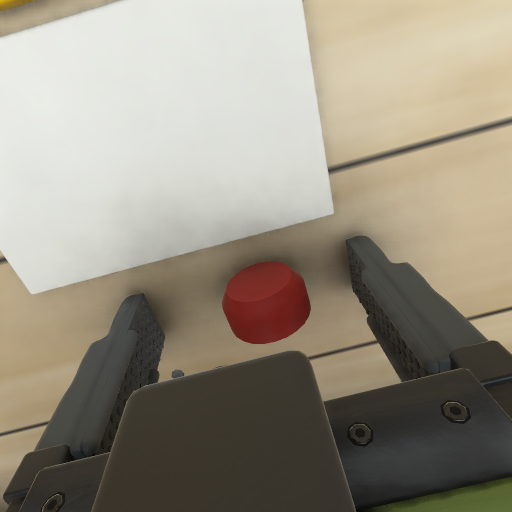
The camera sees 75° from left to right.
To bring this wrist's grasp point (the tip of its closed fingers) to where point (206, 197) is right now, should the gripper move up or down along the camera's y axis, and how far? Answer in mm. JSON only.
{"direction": "up", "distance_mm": 40}

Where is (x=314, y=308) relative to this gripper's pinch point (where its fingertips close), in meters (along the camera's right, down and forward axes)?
(0.032, 0.010, 0.010)

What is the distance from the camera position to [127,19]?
0.345 ft

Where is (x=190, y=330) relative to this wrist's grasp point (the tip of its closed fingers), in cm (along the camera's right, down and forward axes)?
(-3.1, 2.1, 1.0)

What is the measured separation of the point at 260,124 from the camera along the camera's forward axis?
0.402 ft

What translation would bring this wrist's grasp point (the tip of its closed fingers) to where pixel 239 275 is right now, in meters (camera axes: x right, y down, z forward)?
(-0.005, -0.008, -0.014)

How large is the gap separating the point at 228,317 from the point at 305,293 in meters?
0.032

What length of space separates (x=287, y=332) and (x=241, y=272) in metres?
0.034

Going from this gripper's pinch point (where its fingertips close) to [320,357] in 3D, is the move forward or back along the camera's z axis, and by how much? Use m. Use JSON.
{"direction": "forward", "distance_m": 0.026}

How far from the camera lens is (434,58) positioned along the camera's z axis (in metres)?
0.120

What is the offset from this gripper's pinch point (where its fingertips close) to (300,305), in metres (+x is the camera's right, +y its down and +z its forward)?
(0.020, 0.003, -0.029)

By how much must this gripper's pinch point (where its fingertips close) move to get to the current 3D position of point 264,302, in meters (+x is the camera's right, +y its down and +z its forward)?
(0.006, 0.001, -0.034)

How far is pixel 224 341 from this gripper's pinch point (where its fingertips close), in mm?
35

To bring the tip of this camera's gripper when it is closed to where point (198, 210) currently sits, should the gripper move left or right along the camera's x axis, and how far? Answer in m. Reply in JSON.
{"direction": "left", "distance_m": 0.021}

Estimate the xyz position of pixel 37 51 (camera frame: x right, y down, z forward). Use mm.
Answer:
(-71, -66, 107)

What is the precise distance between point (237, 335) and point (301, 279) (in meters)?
0.035

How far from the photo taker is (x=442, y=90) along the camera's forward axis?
125 mm

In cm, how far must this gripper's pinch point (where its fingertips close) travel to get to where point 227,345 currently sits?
3.7

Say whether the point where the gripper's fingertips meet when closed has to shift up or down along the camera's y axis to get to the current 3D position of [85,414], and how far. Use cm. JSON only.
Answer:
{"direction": "down", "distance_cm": 3.0}

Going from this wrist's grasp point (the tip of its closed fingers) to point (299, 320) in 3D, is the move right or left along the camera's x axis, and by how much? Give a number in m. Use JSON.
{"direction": "right", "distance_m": 0.020}
